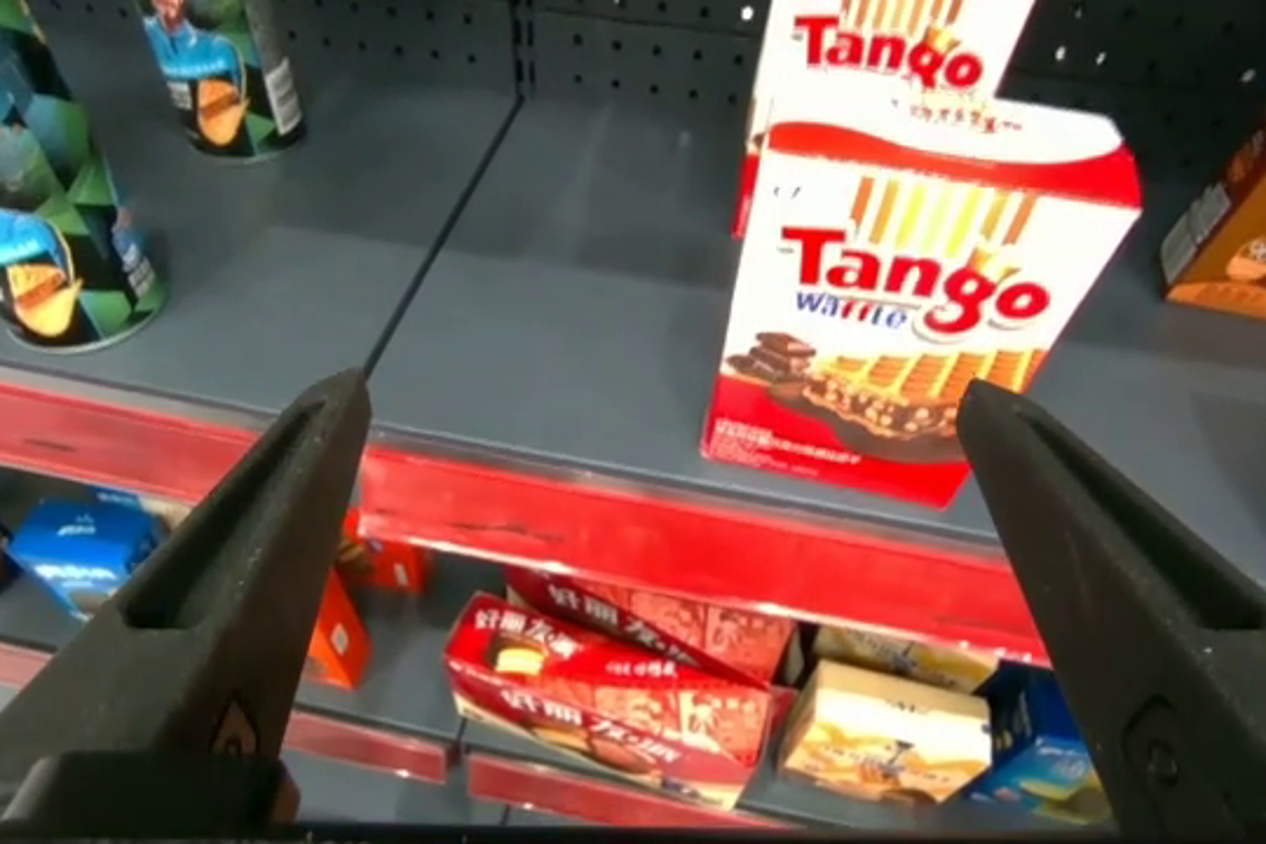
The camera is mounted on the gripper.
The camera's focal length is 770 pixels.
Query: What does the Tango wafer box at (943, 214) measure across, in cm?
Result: That'd be about 9.8 centimeters.
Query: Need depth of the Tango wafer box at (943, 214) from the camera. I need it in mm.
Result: Looks like 212 millimeters.
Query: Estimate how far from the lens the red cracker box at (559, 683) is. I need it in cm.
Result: Looks like 58.2 centimeters.
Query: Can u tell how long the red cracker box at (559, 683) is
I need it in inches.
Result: I make the red cracker box at (559, 683) about 9.7 inches.
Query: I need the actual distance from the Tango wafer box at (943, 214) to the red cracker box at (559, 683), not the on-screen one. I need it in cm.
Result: They're about 46.9 centimeters apart.
